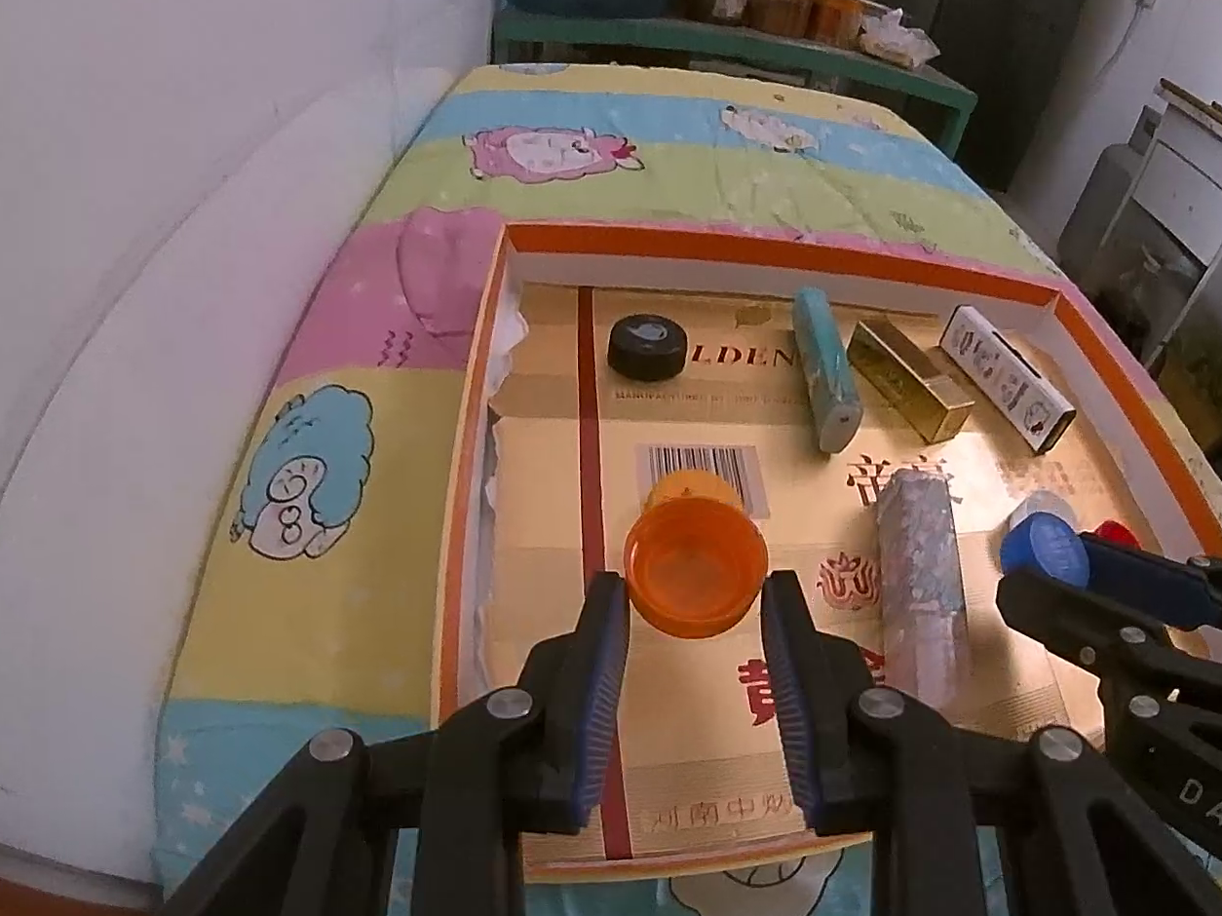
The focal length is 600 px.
The real width of the orange cap @ x=696, y=560 is roughly 3.0 cm.
The distance between the camera and the cartoon blanket @ x=312, y=622 comes out to 13.9 cm.
The depth of the blue cap @ x=1043, y=543 is 15.3 cm.
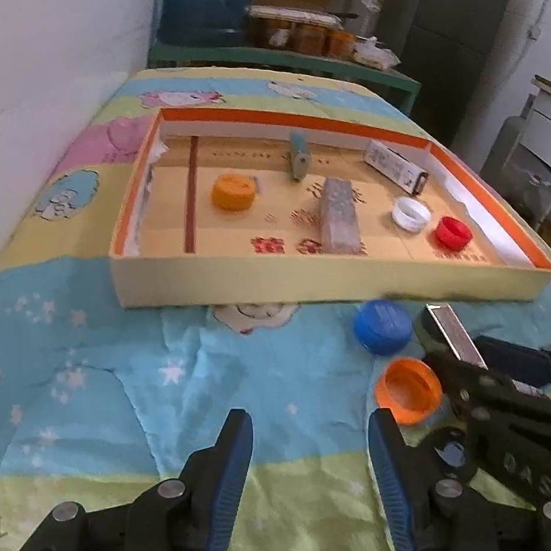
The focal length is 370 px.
The real width of the blue cap @ x=381, y=323 is roughly 3.1 cm.
The distance between the camera and the red cap @ x=454, y=234 comes out to 27.4 cm.
The depth of the blue cap @ x=381, y=323 is 18.2 cm.
